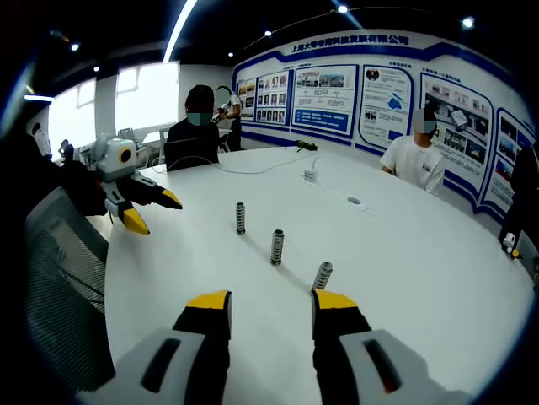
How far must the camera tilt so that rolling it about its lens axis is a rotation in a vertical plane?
28 degrees

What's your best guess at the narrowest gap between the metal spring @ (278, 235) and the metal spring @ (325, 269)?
6.4 centimetres

